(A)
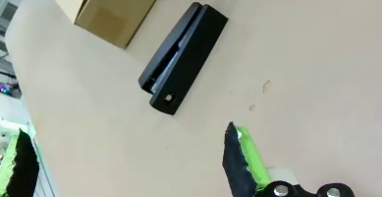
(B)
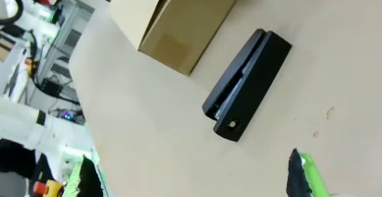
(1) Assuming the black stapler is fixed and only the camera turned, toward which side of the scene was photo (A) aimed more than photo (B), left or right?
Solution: right
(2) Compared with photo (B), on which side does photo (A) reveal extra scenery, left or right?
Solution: right
